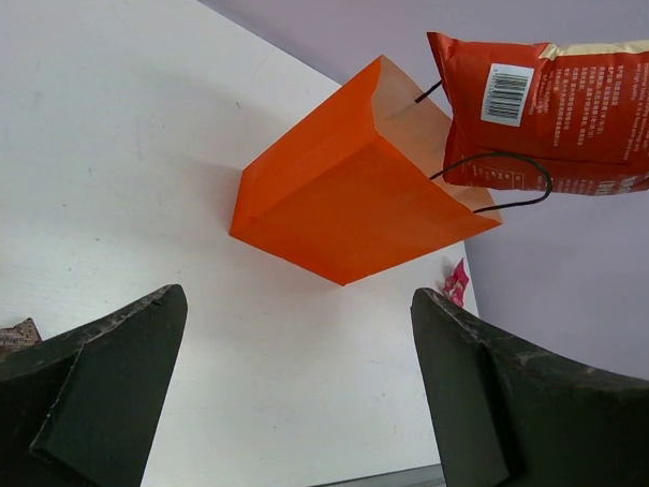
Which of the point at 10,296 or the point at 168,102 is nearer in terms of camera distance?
the point at 10,296

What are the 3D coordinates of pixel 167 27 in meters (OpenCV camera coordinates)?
(-0.227, -0.313, 0.602)

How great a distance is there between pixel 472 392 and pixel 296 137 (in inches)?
17.53

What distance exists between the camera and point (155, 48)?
574 mm

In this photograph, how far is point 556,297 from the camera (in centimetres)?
85.2

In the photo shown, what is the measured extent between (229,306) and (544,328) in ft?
2.172

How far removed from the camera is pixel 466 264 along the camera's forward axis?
37.69 inches

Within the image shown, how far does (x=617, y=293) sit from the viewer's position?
0.778m

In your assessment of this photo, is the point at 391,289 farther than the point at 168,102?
Yes

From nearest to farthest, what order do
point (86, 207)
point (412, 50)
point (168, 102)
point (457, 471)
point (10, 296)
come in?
point (457, 471)
point (10, 296)
point (86, 207)
point (168, 102)
point (412, 50)

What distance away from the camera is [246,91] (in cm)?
66.5

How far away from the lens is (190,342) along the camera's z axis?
0.470 meters

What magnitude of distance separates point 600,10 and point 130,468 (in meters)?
0.958

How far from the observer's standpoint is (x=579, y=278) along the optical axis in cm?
82.9

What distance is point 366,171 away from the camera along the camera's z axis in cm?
40.8

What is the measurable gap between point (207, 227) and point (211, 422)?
232mm

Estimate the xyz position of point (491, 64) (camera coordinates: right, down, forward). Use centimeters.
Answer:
(13.4, -14.3, 34.1)

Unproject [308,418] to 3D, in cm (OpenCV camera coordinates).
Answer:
(-2.1, 22.7, 54.0)

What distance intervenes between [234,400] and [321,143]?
0.308 m

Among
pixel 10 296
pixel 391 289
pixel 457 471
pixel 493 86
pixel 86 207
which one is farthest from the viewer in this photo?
pixel 391 289

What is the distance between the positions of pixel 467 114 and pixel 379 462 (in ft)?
1.580

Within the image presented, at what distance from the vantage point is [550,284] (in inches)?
34.02
